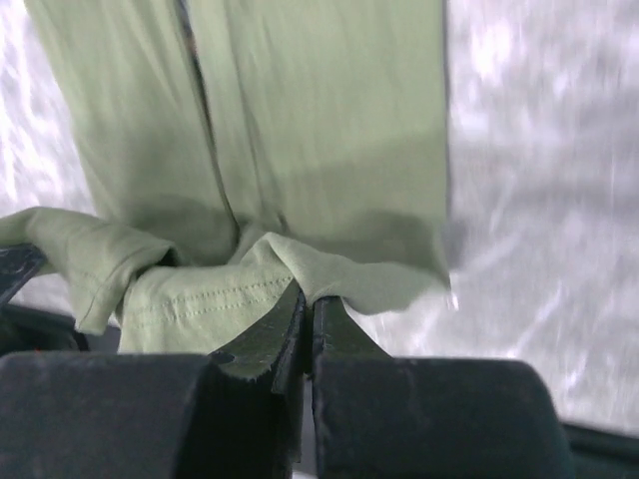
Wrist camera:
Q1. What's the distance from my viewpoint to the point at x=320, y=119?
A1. about 219 mm

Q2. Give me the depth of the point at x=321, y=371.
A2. about 33 mm

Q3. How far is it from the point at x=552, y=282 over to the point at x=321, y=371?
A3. about 216 mm

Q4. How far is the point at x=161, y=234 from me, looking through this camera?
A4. about 286 mm

